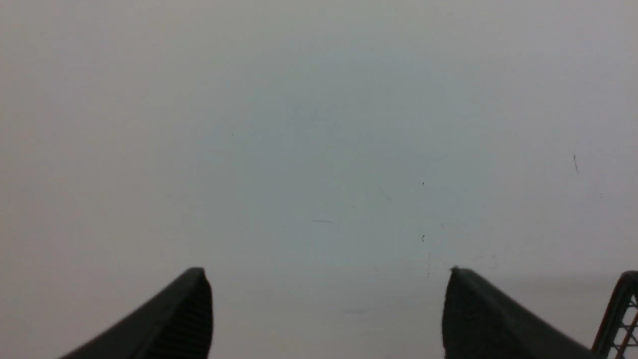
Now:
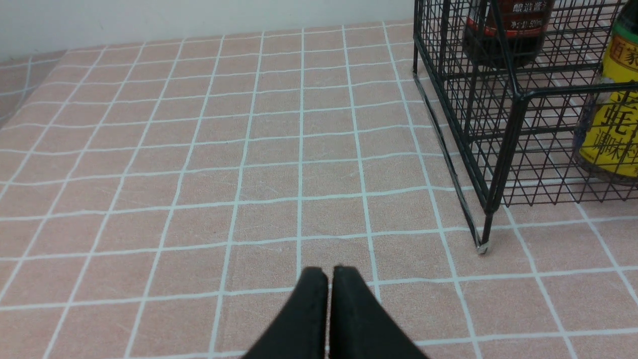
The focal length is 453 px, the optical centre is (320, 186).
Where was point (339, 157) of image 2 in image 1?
out of view
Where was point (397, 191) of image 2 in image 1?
out of view
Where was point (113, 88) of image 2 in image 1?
out of view
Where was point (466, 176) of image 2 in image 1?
out of view
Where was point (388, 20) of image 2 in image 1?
out of view
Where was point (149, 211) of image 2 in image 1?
out of view
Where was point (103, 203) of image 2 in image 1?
out of view
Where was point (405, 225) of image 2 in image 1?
out of view
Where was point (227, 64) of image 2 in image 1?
out of view
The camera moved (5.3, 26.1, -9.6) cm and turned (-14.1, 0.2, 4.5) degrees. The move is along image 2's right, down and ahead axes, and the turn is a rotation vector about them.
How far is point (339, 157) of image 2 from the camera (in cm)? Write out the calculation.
Match in image 1: out of view, so can't triangulate
Estimated depth: about 38.0 cm
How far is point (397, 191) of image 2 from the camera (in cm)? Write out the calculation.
Match in image 1: out of view, so can't triangulate
Estimated depth: about 34.5 cm
